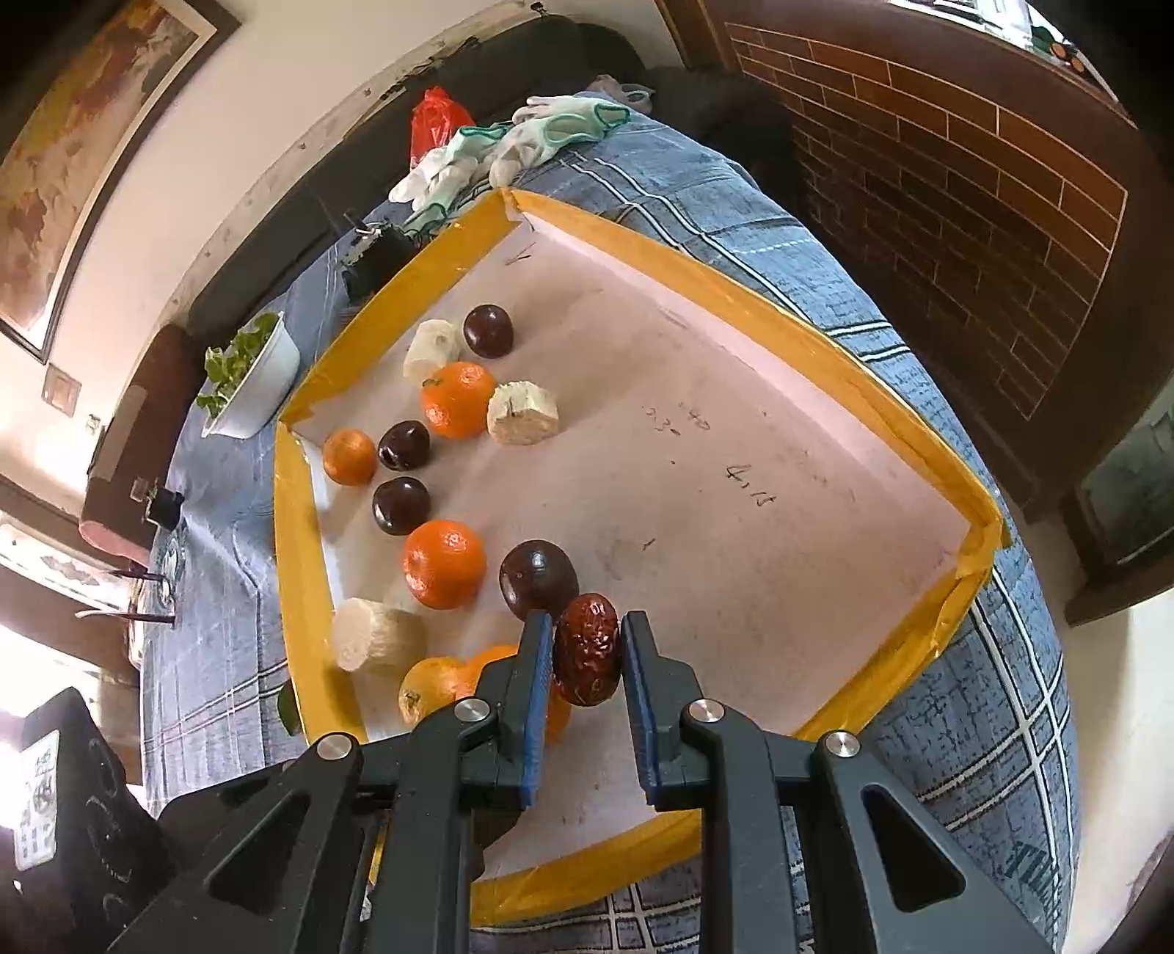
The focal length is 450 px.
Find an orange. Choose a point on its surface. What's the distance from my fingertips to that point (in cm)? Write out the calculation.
Where the fingertips would meet: at (583, 631), depth: about 12.9 cm
Orange: at (458, 392), depth: about 19.4 cm
Ahead = object depth - fingertip depth = 19.4 - 12.9 = 6.5 cm
Right of the fingertips: about -5.5 cm
Down from the fingertips: about -8.9 cm
Straight-line distance = sqrt(ahead^2 + right^2 + down^2) = sqrt(6.5^2 + (-5.5)^2 + (-8.9)^2) = 12.3 cm
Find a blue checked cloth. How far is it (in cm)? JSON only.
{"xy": [221, 667], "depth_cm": 28.4}
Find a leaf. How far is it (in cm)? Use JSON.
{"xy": [287, 704], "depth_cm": 22.0}
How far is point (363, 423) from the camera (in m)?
0.273
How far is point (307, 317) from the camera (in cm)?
43.8
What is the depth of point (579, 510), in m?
0.172
